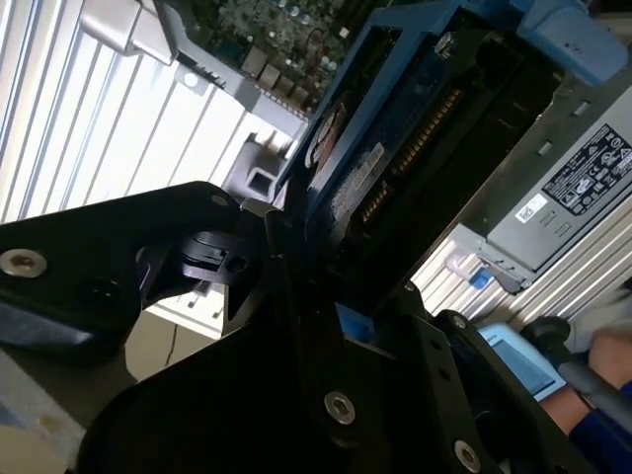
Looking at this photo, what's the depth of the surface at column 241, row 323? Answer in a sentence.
The range from the camera to the surface at column 241, row 323 is 10 cm.
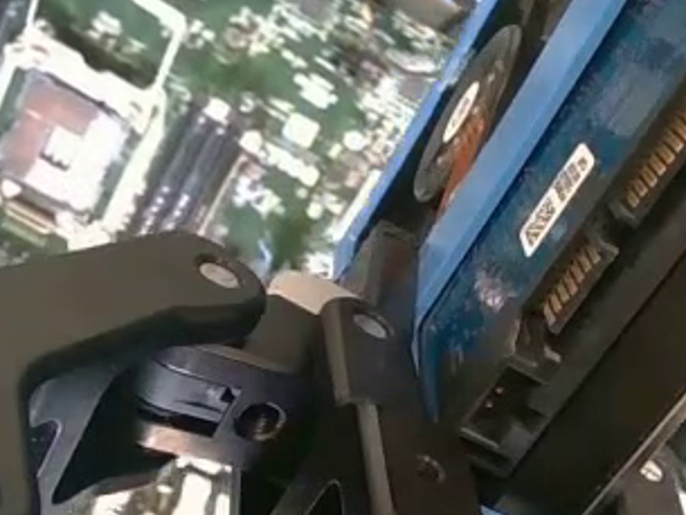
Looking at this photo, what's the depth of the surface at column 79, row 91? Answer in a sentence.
The range from the camera to the surface at column 79, row 91 is 45 cm.
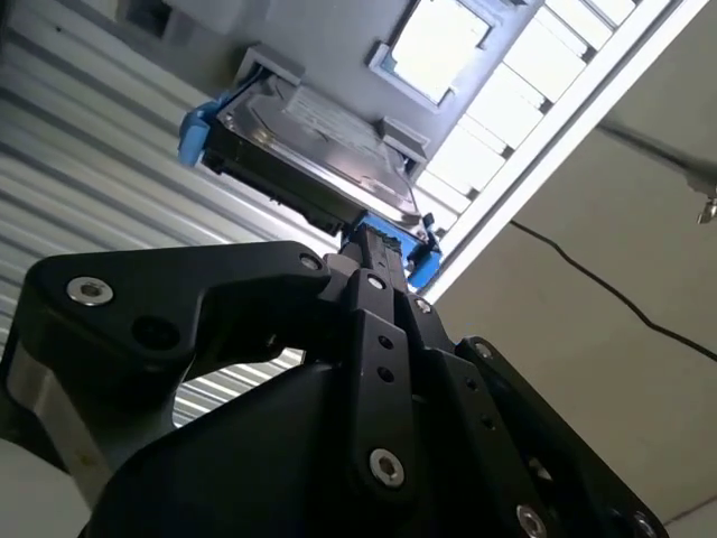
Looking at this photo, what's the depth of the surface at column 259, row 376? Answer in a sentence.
The range from the camera to the surface at column 259, row 376 is 45 cm.
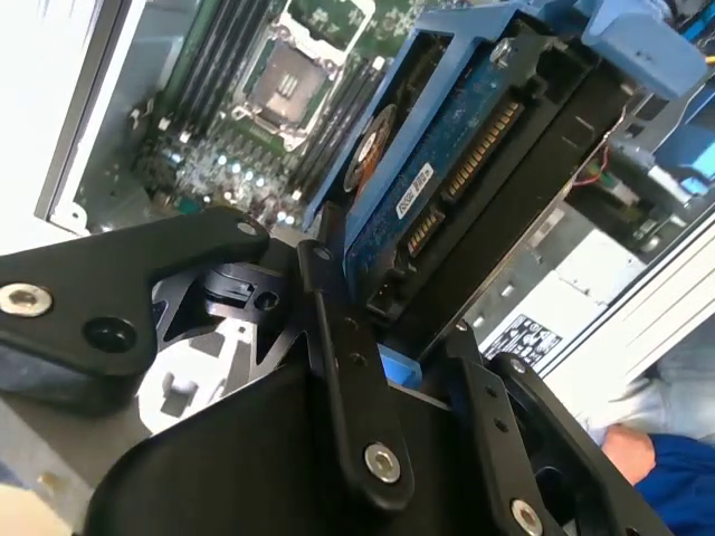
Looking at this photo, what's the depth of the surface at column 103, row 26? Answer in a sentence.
The range from the camera to the surface at column 103, row 26 is 25 cm.
